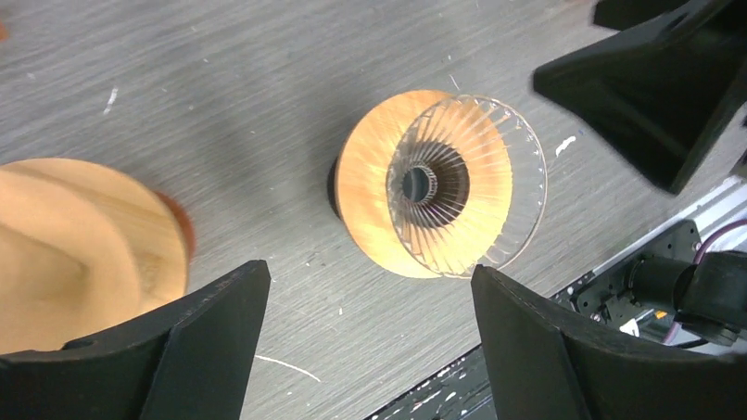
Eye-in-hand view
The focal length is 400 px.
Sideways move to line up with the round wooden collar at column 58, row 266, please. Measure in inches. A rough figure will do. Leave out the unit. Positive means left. 6
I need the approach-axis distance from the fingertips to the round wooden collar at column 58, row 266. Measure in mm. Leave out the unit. 33
